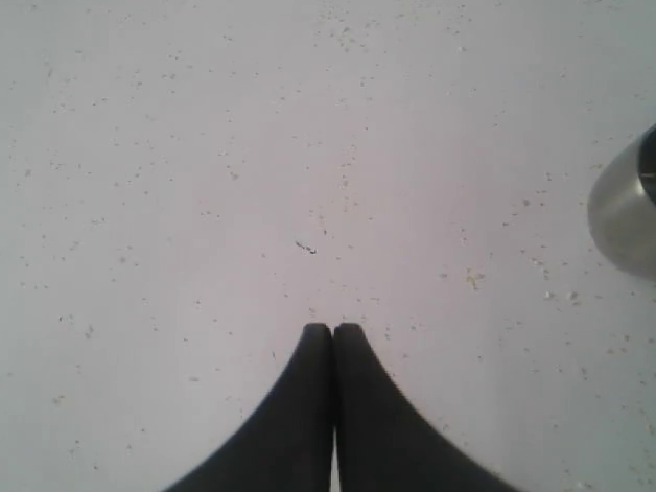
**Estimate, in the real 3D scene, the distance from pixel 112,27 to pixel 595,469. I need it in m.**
It comes to 0.460 meters.

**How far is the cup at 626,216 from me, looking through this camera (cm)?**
26.1 centimeters from the camera.

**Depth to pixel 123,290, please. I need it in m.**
Close to 0.342 meters.

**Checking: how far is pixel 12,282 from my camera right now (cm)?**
The camera is 35.2 centimeters from pixel 12,282.

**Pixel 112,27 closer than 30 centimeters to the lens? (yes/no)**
No.

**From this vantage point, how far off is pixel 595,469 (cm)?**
Depth: 27.8 centimeters.

